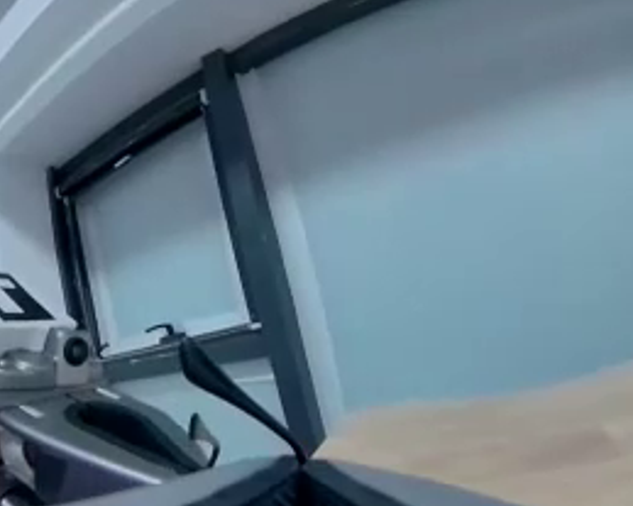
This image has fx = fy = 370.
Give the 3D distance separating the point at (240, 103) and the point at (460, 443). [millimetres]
Straight-line distance, the point at (240, 103) to the point at (460, 443): 1101 millimetres.
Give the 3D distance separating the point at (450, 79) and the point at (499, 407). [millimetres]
Straight-line distance, the point at (450, 79) to the point at (499, 407): 857 millimetres.
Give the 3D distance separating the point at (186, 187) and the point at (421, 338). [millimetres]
Straight-line distance, the point at (186, 187) to the point at (421, 338): 918 millimetres.
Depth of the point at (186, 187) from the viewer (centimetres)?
Relative to the camera, the point at (186, 187) sits at a depth of 124.6 centimetres.
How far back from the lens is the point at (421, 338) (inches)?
The point at (421, 338) appears at a camera distance of 38.8 inches.
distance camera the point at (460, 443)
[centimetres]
In this image, the depth of the point at (460, 443) is roughly 44.0 centimetres.
